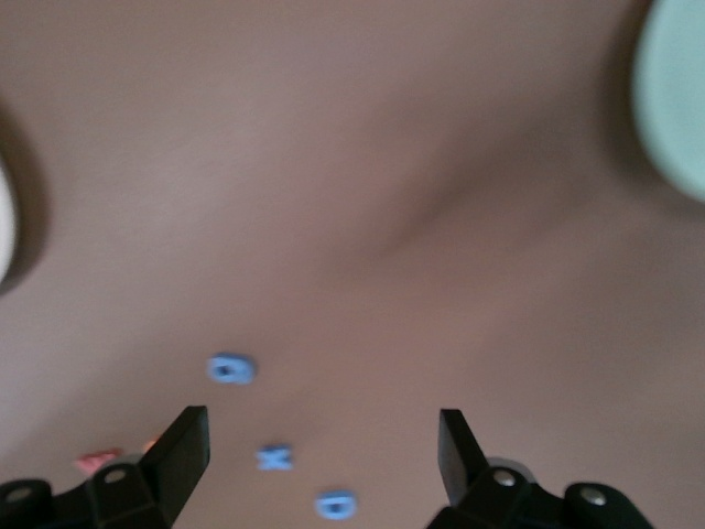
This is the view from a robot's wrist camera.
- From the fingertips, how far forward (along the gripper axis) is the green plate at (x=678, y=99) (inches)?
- 5.6 in
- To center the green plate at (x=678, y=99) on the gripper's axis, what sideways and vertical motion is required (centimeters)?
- Right by 23.2 cm / up by 15.8 cm
